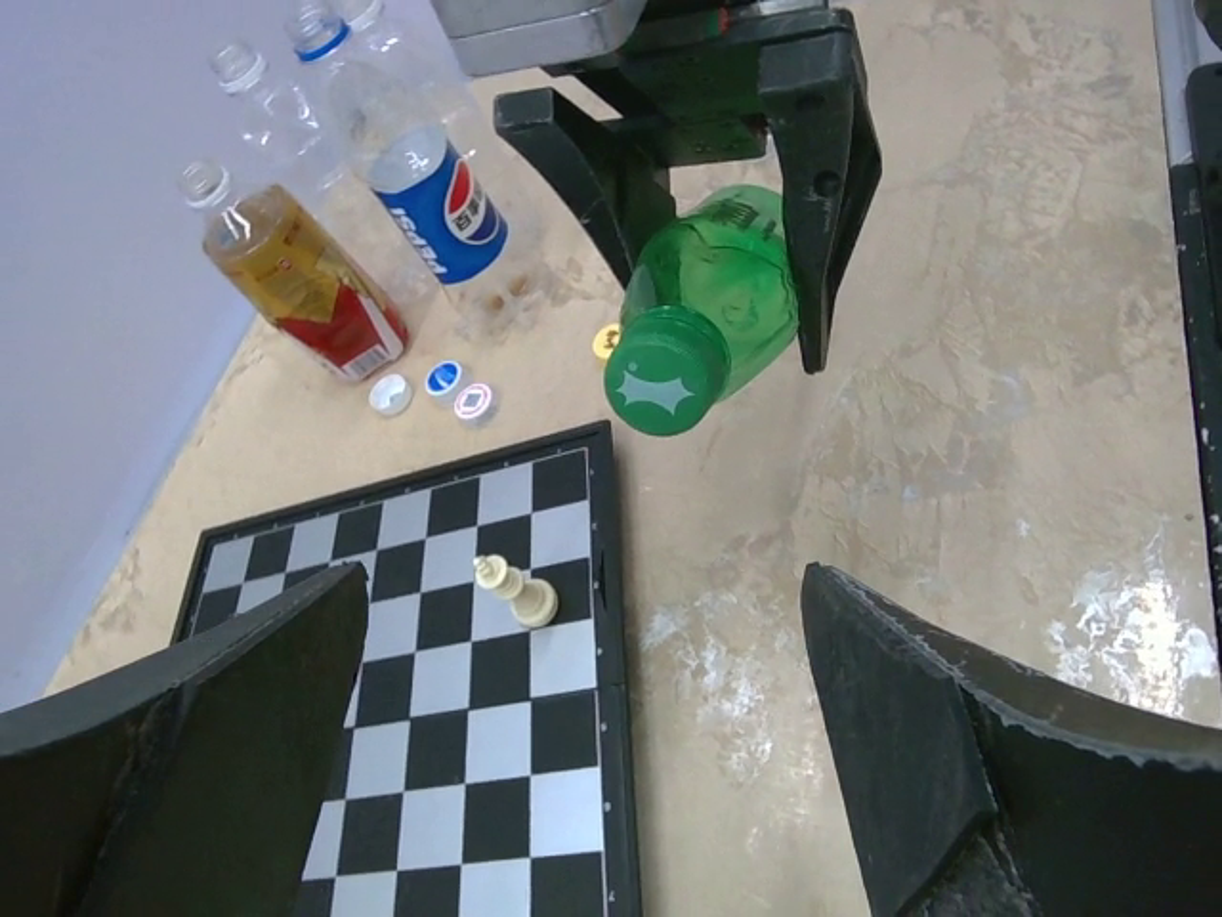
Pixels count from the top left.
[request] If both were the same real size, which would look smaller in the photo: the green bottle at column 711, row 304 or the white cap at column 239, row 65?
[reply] the white cap
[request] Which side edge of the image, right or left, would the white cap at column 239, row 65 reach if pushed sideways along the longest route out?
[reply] right
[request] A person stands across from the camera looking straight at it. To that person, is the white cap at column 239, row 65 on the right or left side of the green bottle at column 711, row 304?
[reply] right
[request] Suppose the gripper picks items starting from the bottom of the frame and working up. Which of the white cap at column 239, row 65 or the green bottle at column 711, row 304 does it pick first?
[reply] the green bottle
